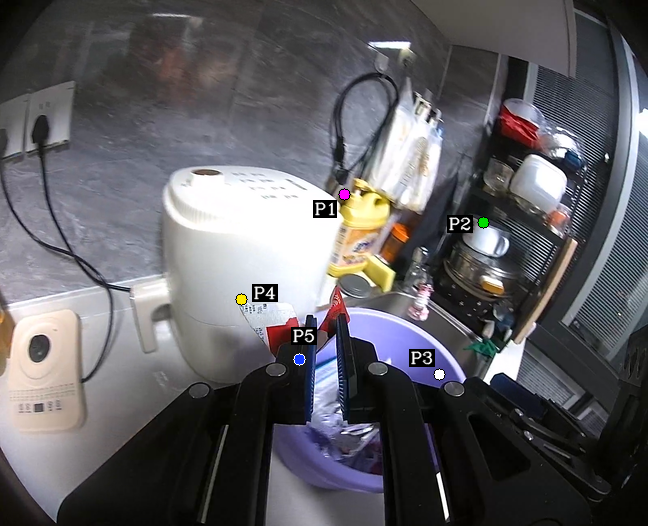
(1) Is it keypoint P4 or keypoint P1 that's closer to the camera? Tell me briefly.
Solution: Keypoint P4, it seems.
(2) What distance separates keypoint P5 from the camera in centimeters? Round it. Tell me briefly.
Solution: Somewhere near 9 cm.
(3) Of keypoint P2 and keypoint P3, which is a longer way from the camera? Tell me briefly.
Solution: Keypoint P2, by depth.
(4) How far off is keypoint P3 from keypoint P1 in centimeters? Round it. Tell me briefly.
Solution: Approximately 44 cm.
